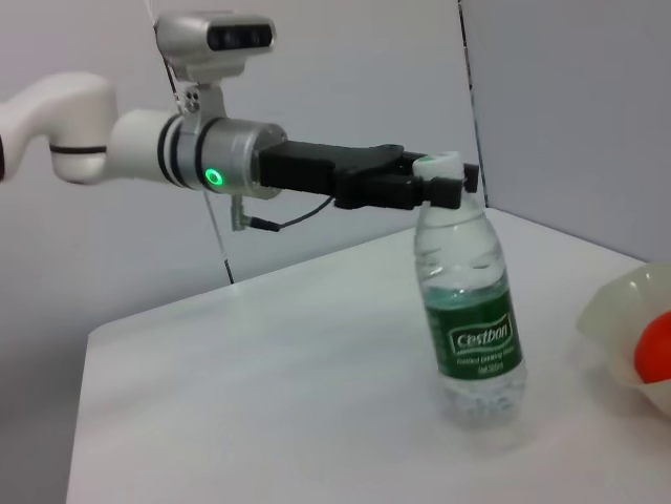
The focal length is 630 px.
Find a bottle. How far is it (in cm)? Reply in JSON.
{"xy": [462, 277], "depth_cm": 42.6}
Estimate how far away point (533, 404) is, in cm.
49.3
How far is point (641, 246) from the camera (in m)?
0.69
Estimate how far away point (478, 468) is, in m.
0.44
